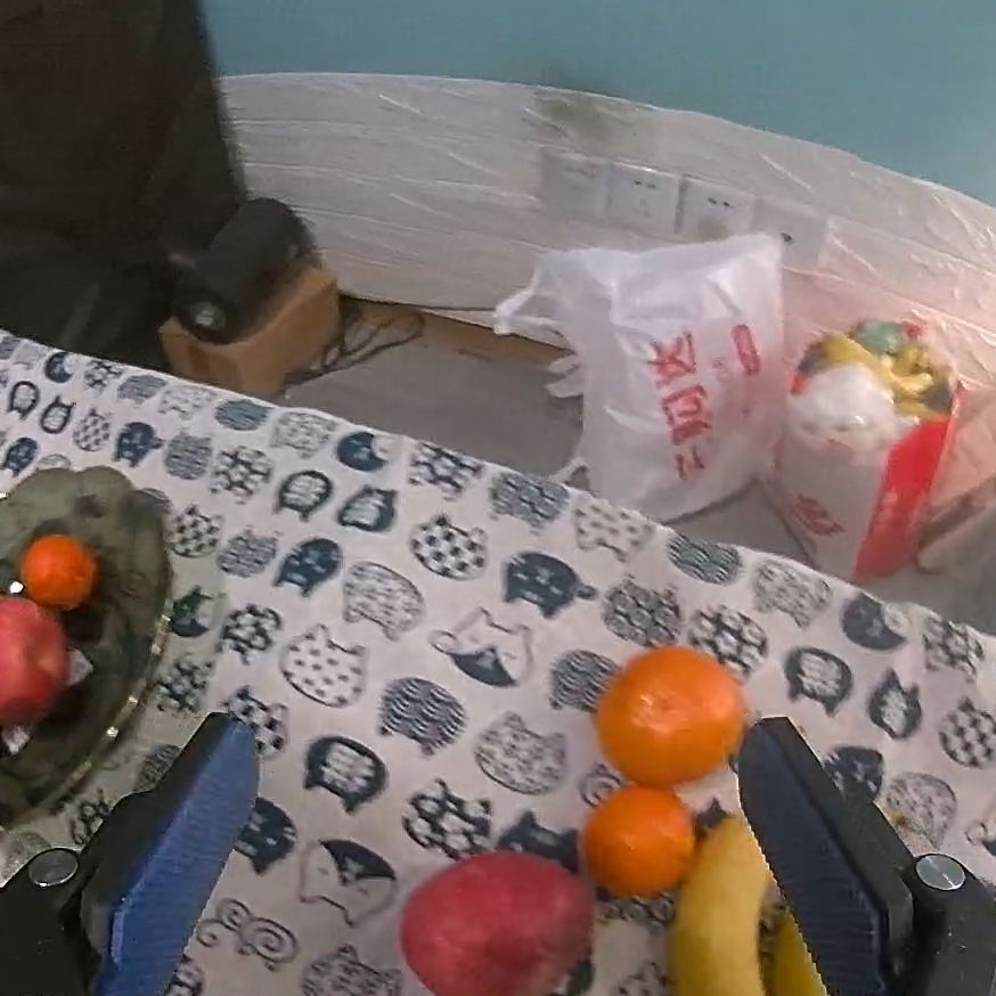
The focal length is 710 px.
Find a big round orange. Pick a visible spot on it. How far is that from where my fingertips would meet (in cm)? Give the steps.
Where the fingertips would meet: at (504, 736), depth ≈ 12.9 cm
Big round orange: at (671, 712), depth ≈ 28.3 cm
Ahead = object depth - fingertip depth = 28.3 - 12.9 = 15.4 cm
Right of the fingertips ≈ 7.1 cm
Down from the fingertips ≈ 3.5 cm
Straight-line distance = sqrt(ahead^2 + right^2 + down^2) = sqrt(15.4^2 + 7.1^2 + 3.5^2) = 17.3 cm
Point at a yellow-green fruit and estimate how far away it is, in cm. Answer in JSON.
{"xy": [715, 964], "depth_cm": 24.2}
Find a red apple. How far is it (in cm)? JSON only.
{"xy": [13, 667], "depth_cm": 29.6}
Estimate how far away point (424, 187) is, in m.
0.848
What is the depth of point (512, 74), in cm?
67.6
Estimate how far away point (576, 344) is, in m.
0.746
